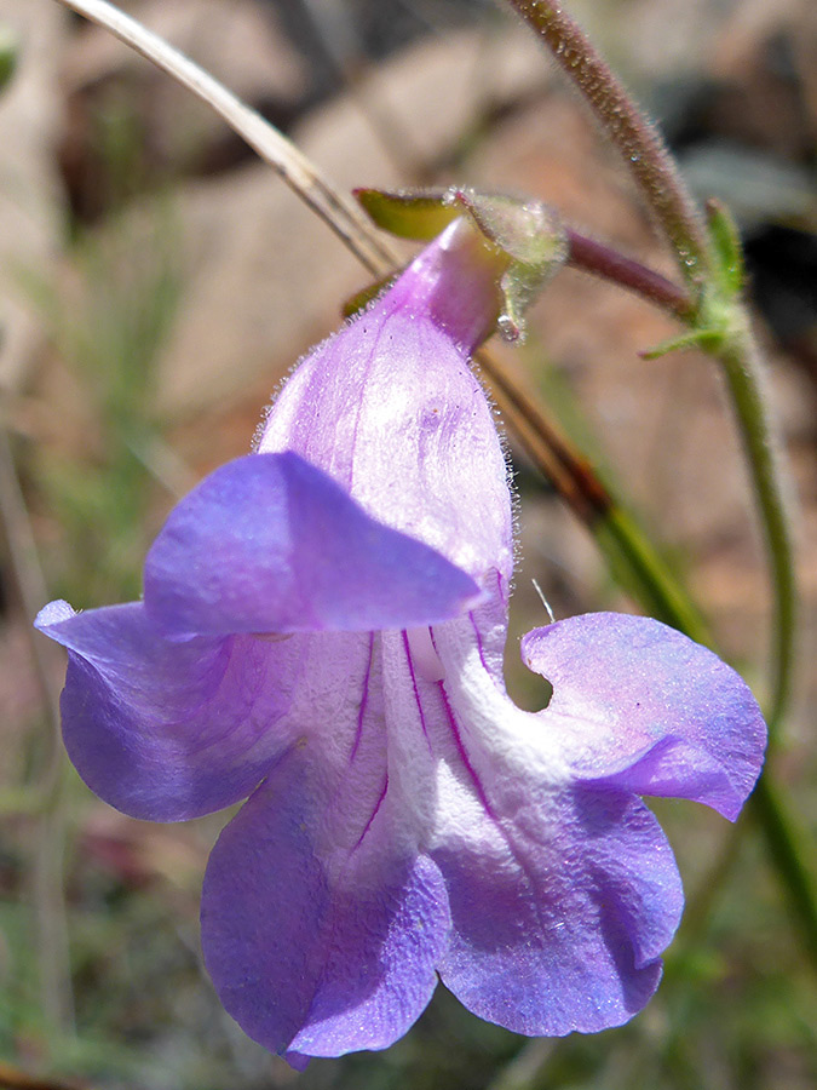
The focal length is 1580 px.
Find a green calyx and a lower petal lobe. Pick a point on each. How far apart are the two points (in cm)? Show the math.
Green calyx: pixel (495, 228), depth ≈ 6.1 cm
Lower petal lobe: pixel (321, 914), depth ≈ 5.5 cm
Difference across the image ≈ 2.6 cm
Depth difference = 6.1 − 5.5 = 0.6 cm
Distance = √(difference across the image² + depth difference²) = √(2.6² + 0.6²) = 2.7 cm
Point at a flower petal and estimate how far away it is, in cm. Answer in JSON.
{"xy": [533, 859], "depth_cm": 5.4}
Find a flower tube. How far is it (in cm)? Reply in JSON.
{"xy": [401, 711], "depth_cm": 5.7}
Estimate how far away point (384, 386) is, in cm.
5.7
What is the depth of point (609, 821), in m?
0.054
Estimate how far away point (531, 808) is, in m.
0.055
